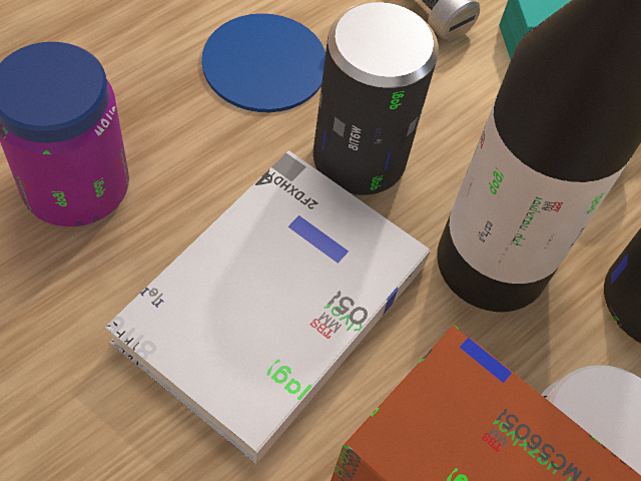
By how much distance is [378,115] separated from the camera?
20.83 inches

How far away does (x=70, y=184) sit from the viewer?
0.531m

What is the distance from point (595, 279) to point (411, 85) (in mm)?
192

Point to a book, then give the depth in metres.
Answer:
(268, 303), 0.536 metres

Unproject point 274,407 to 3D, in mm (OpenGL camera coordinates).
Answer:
(-26, -95, -504)

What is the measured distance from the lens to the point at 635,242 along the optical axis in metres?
0.539

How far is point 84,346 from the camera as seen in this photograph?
53.7 cm

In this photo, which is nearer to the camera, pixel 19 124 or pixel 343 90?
pixel 19 124

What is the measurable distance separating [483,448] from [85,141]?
307mm

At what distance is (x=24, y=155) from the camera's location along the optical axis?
0.507 metres

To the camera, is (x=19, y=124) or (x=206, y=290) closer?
(x=19, y=124)

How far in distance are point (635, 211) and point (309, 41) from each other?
0.268 meters

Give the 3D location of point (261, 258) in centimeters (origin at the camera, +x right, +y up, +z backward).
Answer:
(-3.7, -1.1, -55.2)

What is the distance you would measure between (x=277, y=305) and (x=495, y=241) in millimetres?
135

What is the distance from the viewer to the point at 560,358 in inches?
22.03

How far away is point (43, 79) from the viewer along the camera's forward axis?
50.4 cm

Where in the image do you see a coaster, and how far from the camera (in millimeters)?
(263, 62), 657 millimeters

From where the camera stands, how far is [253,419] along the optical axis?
1.637 feet

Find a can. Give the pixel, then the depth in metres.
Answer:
(373, 95), 0.514 metres
